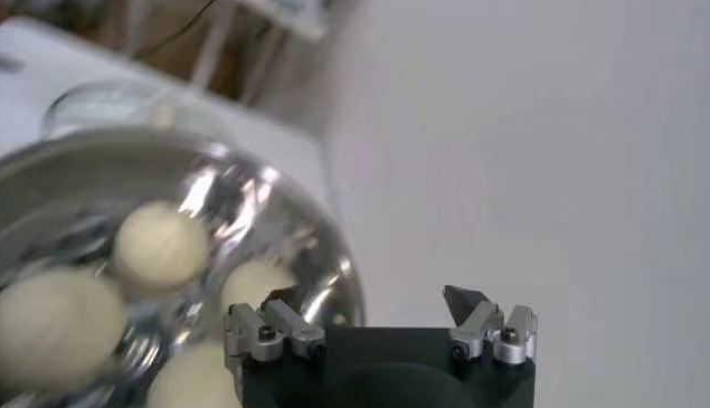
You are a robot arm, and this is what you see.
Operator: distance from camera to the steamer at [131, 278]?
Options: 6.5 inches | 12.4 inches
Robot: 12.4 inches
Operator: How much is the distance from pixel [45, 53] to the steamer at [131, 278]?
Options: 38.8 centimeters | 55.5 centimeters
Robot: 55.5 centimeters
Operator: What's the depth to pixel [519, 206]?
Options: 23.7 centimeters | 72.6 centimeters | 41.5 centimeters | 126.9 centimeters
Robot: 41.5 centimeters
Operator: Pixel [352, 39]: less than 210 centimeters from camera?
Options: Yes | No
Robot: Yes
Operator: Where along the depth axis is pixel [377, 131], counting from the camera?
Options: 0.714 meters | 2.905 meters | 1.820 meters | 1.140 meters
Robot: 0.714 meters
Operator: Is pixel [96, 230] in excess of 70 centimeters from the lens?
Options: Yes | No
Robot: No
